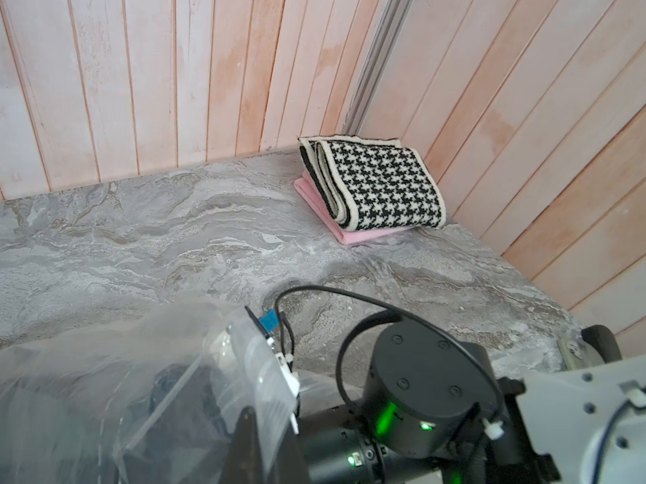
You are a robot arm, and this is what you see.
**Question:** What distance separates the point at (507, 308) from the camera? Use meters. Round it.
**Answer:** 0.60m

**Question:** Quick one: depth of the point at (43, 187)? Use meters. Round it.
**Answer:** 0.45m

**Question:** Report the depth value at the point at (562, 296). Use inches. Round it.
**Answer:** 27in

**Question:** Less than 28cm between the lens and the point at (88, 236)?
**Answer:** nope

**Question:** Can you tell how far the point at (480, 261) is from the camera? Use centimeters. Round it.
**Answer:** 67cm

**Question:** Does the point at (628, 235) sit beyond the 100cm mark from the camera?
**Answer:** nope

